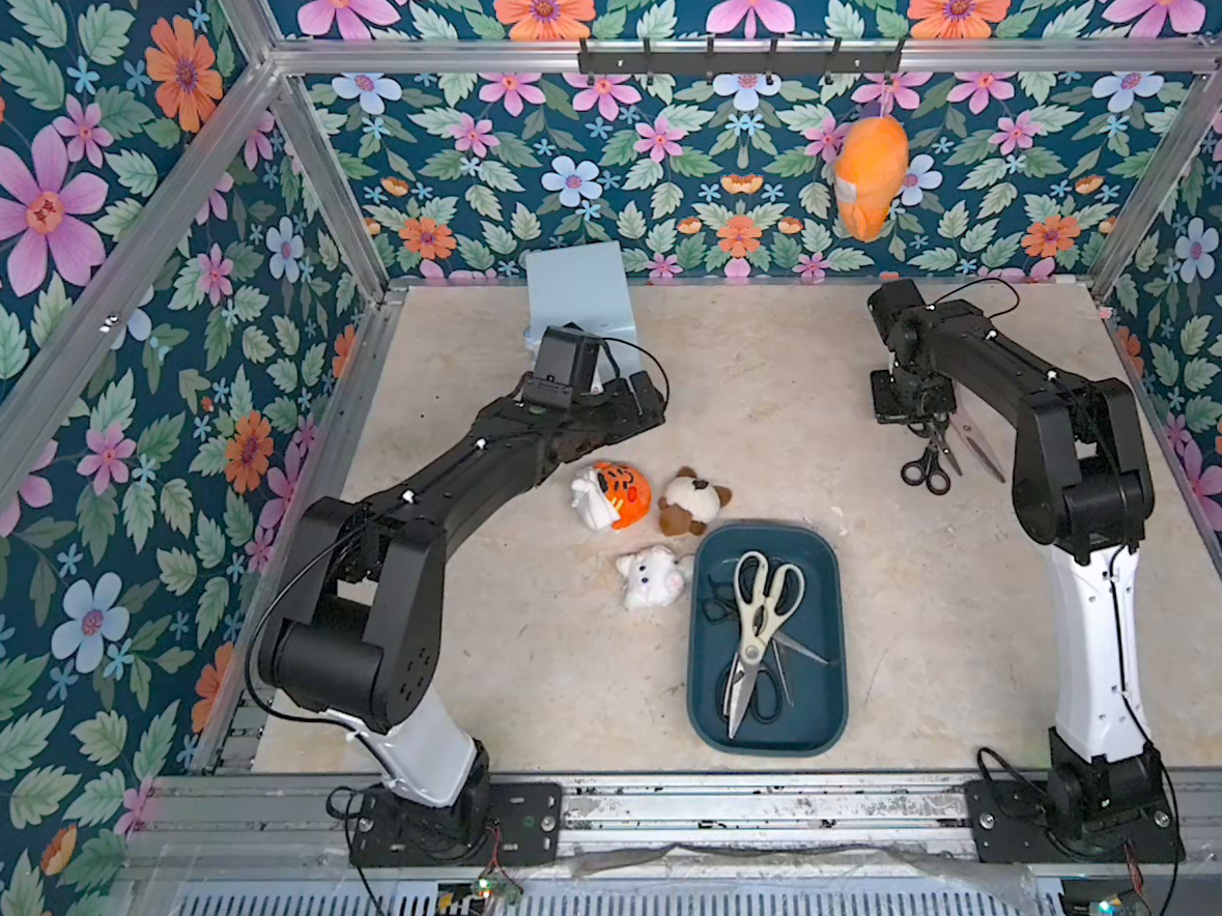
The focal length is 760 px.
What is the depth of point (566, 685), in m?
0.850
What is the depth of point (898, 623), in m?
0.889
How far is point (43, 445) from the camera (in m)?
0.611
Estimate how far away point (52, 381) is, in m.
0.622
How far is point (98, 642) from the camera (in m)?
0.724
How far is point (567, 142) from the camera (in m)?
1.072
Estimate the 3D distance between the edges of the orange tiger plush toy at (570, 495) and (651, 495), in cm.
9.9
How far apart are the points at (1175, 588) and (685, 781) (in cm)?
62.8
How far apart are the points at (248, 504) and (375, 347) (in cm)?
31.3
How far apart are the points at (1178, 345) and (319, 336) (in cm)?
124.6
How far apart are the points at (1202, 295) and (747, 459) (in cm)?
66.0
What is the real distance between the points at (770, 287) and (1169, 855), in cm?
85.4
